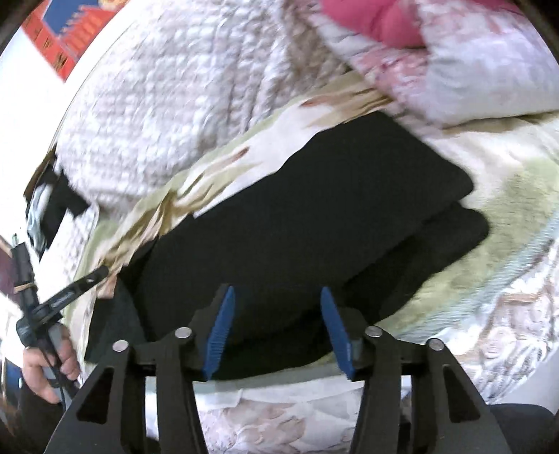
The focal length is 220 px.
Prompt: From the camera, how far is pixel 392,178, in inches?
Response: 5.7in.

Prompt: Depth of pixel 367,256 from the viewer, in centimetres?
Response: 13.1cm.

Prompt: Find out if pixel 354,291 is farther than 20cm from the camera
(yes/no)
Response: No.

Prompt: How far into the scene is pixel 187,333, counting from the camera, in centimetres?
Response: 7.2cm.

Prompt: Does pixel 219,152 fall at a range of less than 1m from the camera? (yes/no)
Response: Yes.

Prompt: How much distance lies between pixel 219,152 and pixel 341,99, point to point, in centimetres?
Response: 28.1cm.

